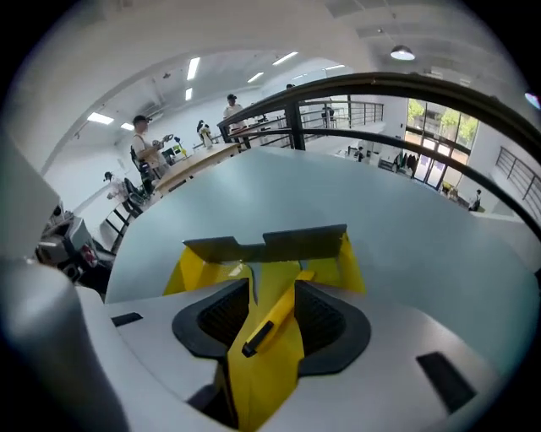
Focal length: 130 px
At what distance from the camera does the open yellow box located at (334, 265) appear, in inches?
5.4 inches
